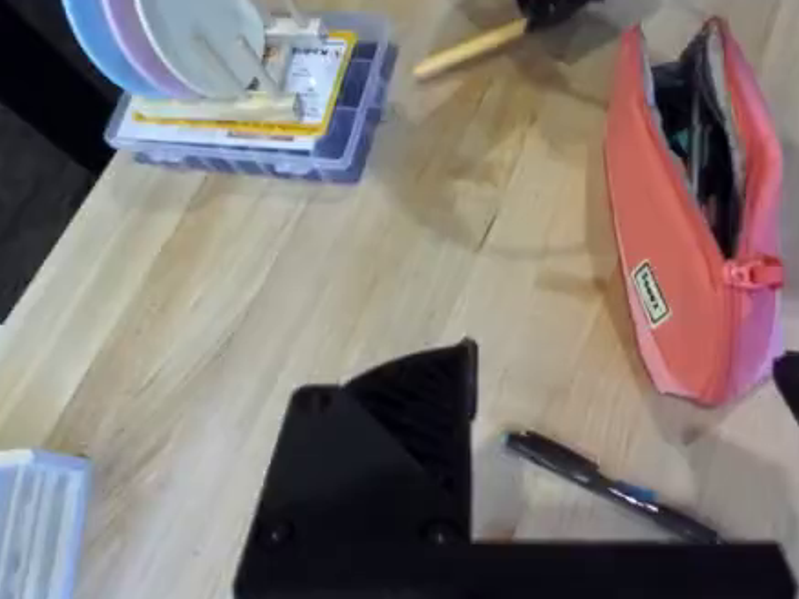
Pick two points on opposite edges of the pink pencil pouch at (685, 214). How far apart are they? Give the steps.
Actual size ≈ 9.6 cm
Edges: (615, 223), (778, 204)
Size in the image = √((778 - 615)² + (223 - 204)²) = 164 px
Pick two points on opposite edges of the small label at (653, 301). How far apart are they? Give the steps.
Actual size ≈ 3.7 cm
Edges: (638, 266), (662, 322)
Size in the image = √((662 - 638)² + (322 - 266)²) = 61 px
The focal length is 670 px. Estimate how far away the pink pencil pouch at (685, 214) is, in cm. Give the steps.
Depth = focal length · actual size / size in the image = 670 · 9.6 / 164 = 39.2 cm
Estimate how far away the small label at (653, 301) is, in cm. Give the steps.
Depth = focal length · actual size / size in the image = 670 · 3.7 / 61 = 40.6 cm
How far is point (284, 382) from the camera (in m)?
0.441
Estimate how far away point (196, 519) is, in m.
0.416
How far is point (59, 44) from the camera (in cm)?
186.6
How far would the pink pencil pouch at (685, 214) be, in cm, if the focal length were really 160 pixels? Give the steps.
Depth = focal length · actual size / size in the image = 160 · 9.6 / 164 = 9.4 cm
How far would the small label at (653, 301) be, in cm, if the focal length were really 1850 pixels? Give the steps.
Depth = focal length · actual size / size in the image = 1850 · 3.7 / 61 = 112.2 cm
